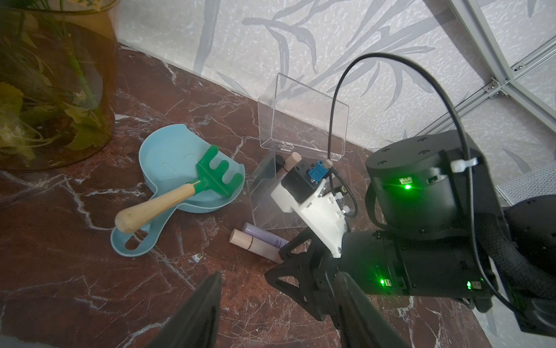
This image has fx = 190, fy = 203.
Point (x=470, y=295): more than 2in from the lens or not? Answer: Yep
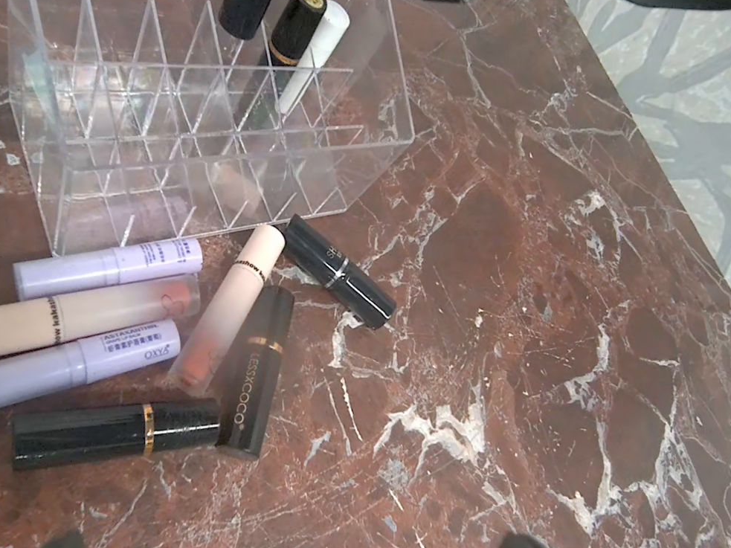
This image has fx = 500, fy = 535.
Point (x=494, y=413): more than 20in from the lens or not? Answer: Nope
